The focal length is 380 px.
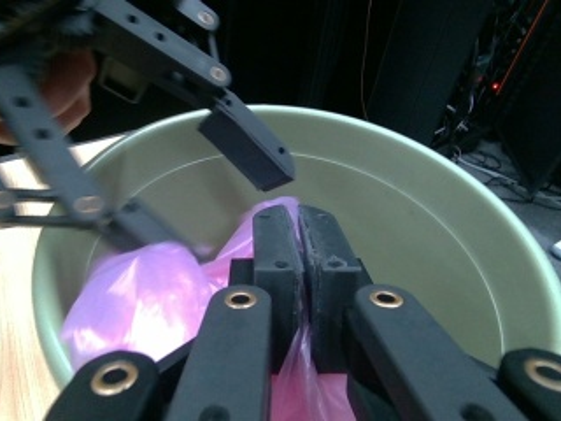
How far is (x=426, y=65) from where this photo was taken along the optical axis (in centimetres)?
140.8

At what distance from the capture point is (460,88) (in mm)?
1669

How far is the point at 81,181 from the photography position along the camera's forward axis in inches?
4.22

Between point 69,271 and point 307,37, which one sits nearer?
point 69,271

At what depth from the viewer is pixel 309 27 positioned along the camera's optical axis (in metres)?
1.355

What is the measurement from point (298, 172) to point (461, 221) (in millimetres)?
106

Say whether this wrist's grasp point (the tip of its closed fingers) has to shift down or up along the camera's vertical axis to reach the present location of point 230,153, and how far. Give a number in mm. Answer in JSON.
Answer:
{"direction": "up", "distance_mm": 32}

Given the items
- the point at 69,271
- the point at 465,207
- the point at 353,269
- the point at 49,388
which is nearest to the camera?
the point at 353,269

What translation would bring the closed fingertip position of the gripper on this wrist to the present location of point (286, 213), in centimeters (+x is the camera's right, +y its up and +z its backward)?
(-0.1, 0.8, -0.2)

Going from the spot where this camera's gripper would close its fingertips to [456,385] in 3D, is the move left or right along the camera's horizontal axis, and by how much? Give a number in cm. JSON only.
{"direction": "right", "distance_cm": 2.1}

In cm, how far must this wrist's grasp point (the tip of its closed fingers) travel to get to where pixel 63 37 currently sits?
10.0

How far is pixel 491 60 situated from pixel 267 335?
6.581 ft

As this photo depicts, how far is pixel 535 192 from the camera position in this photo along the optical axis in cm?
154.1

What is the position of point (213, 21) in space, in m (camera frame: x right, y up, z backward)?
(-0.026, 0.072, -0.144)

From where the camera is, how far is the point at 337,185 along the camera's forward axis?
264mm

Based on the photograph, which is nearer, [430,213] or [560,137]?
[430,213]

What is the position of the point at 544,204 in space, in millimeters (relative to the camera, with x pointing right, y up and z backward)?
(1113, 26, -1662)

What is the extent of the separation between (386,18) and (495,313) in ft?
4.644

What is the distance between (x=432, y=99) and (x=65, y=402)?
160.1cm

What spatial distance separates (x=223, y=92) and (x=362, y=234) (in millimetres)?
159

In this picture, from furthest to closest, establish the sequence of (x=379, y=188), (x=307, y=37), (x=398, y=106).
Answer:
(x=398, y=106) > (x=307, y=37) > (x=379, y=188)

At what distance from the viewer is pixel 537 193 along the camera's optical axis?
1.677m

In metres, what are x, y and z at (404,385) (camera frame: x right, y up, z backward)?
(0.017, -0.024, -0.054)

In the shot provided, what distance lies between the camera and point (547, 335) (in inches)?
5.70

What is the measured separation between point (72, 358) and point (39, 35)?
0.322 feet

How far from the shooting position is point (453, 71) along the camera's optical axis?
4.531 feet

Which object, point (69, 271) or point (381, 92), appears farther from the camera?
point (381, 92)
